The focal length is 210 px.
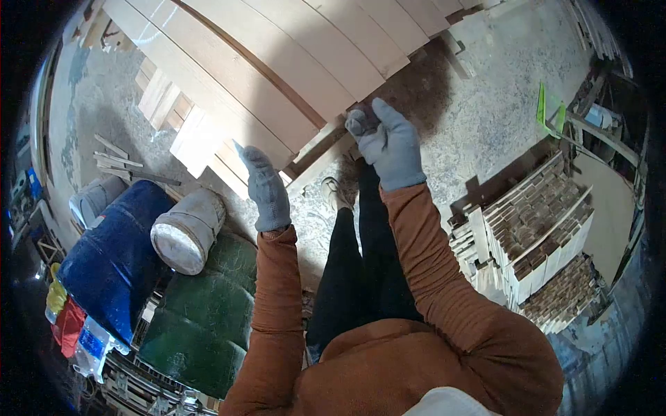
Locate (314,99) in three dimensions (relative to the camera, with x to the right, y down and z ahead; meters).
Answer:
(-0.028, -0.129, 0.226)

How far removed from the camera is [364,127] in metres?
0.260

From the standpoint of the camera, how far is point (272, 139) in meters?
0.255

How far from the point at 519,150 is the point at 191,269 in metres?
1.924

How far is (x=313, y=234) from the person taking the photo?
120.7 centimetres

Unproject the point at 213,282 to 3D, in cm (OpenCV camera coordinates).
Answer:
(-61.7, 36.2, 87.4)

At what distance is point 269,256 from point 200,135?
0.466m

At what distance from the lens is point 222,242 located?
3.413 feet

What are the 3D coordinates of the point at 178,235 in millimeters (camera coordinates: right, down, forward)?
(-693, 113, 727)

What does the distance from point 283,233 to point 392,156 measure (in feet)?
0.557

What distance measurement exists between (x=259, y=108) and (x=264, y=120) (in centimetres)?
1.7

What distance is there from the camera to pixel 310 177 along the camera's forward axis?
0.896 m

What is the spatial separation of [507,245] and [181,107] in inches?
55.90

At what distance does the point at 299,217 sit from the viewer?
1.134 metres

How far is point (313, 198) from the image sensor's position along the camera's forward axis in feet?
3.494

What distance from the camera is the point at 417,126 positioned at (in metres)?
0.839

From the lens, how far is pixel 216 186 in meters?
1.010
